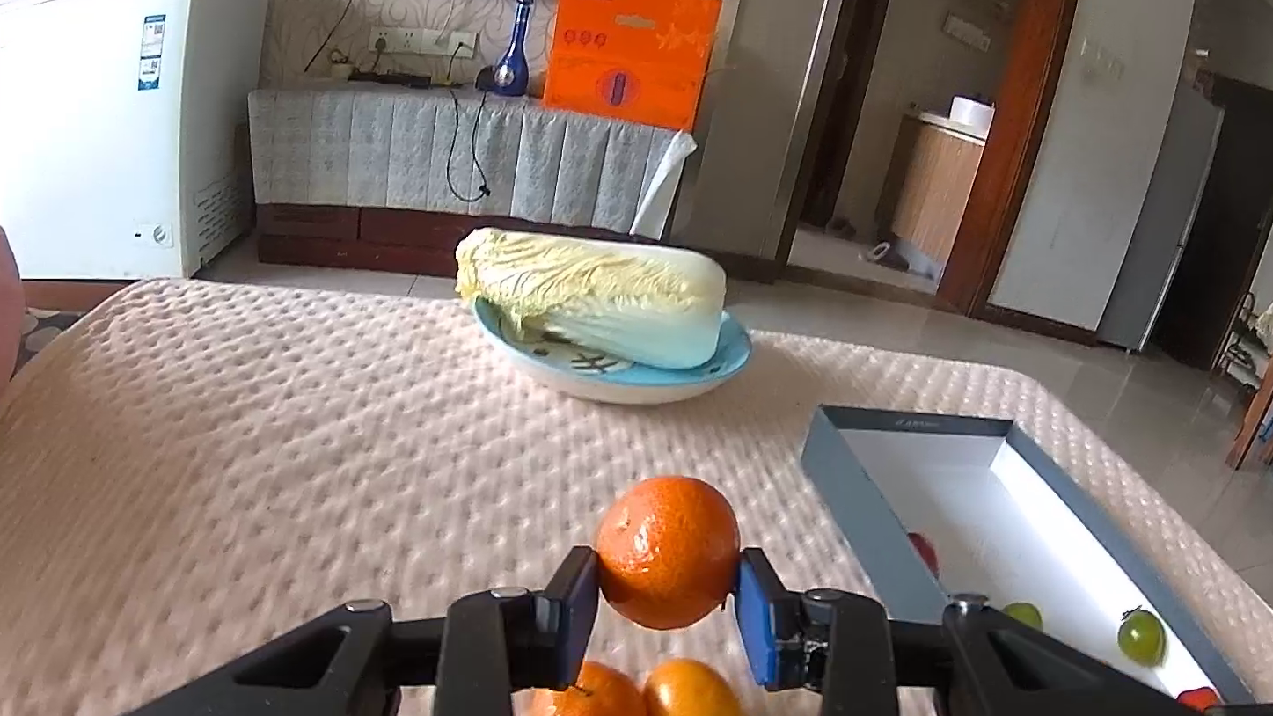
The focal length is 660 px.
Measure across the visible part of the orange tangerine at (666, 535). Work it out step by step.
Actual size ≈ 3.6 cm
Endpoints: (656, 476), (682, 628)
Apparent size = √((682 − 656)² + (628 − 476)²) = 154 px
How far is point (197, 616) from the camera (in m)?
0.210
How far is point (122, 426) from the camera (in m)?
0.284
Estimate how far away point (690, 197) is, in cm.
211.0
